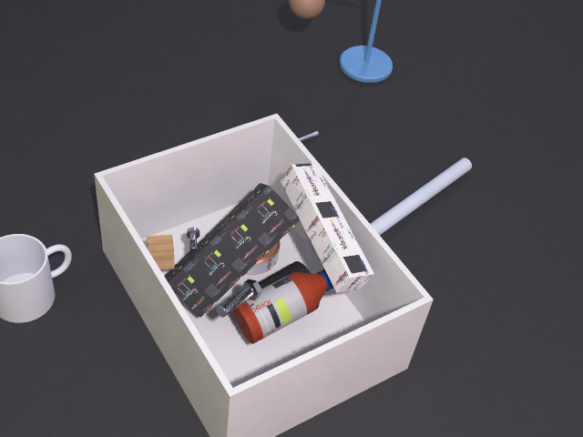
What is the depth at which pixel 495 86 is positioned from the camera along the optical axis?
1.670 m

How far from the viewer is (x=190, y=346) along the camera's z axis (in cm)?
103.9

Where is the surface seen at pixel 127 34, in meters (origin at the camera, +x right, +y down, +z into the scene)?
(-0.328, -0.368, 1.670)

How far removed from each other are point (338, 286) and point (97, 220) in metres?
0.442

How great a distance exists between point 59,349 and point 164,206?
0.268 meters

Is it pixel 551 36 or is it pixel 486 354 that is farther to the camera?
pixel 551 36

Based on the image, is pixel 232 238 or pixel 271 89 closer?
pixel 232 238

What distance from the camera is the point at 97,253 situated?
1.297 meters

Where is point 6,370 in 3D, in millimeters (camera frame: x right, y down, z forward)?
(-391, 208, 1149)

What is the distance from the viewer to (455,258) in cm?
136.1

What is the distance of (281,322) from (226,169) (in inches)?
11.73

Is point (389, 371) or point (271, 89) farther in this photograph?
point (271, 89)

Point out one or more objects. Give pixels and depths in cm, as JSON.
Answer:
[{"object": "block", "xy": [161, 250], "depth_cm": 119.0}, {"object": "bolt", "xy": [240, 299], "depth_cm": 109.5}]

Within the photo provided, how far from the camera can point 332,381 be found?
1.093 metres

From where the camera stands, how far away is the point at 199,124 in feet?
4.970

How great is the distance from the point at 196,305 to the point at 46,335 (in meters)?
0.223

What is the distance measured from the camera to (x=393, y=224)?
1.381 metres

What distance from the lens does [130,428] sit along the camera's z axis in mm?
1109
